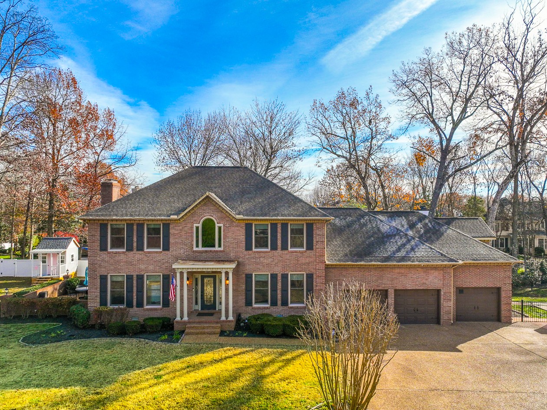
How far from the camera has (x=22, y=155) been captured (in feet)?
69.7

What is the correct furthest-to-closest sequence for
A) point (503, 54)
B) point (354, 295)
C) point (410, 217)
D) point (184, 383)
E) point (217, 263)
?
point (503, 54), point (410, 217), point (217, 263), point (184, 383), point (354, 295)

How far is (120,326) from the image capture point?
1388cm

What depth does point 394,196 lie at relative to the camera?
1504 inches

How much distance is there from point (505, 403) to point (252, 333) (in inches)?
370

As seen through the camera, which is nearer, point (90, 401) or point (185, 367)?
point (90, 401)

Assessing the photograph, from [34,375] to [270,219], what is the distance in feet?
35.1

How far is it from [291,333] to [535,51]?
1083 inches

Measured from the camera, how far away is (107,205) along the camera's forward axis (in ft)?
52.3

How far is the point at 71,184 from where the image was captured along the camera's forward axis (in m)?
28.0

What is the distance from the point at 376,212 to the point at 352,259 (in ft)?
19.3

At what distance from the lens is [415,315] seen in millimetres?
16066

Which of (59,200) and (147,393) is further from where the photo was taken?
(59,200)

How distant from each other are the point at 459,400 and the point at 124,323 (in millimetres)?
13431

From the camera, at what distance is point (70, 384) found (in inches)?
363

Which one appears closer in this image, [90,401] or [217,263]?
[90,401]

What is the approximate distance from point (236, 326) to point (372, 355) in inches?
366

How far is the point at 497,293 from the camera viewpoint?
16428 mm

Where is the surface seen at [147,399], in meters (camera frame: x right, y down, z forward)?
(-3.50, 5.40, 8.37)

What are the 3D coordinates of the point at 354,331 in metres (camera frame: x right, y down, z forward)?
(1.79, 2.80, 6.67)

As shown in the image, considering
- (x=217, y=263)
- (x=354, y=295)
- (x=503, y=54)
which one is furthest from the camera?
(x=503, y=54)

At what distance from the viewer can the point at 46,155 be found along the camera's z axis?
26.8m

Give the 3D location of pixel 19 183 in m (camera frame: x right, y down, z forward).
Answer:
(-20.43, -1.69, 24.30)
